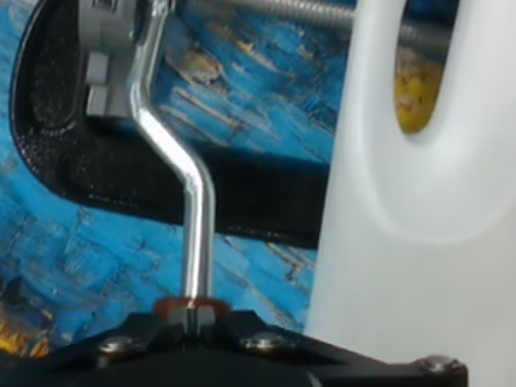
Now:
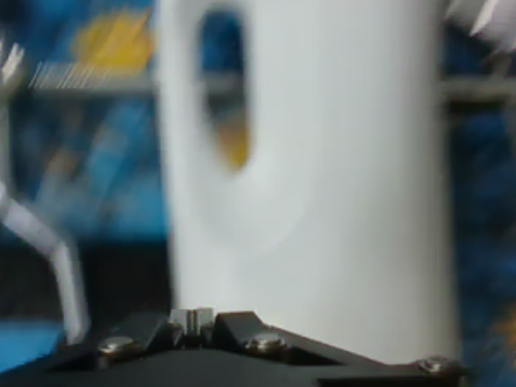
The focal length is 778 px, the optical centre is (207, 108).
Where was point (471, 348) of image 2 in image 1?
out of view
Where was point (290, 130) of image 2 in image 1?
[498, 131]
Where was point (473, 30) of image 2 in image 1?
out of view
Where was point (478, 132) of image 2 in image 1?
out of view
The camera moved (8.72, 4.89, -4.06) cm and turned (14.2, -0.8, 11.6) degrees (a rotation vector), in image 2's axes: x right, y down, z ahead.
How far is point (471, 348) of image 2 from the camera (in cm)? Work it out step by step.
In image 1: out of view, so can't triangulate
Depth by eye ≈ 42.7 cm
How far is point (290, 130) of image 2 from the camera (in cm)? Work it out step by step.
In image 1: (498, 131)
Lens distortion: small
With the camera's turn undone = (498, 131) rotated by (-14.2, 0.8, -11.6) degrees = (538, 265)
Parallax in x = 538 - 290 = 248 px
Pixels from centre = 538 - 207 = 331 px
Depth = (focal length · move right - pixels from centre · move ahead) / parallax = (778 · 8.72 - 331 · (-4.06)) / 248 = (6784.16 - (-1343.86)) / 248 = 8128.02 / 248 = 32.8 cm
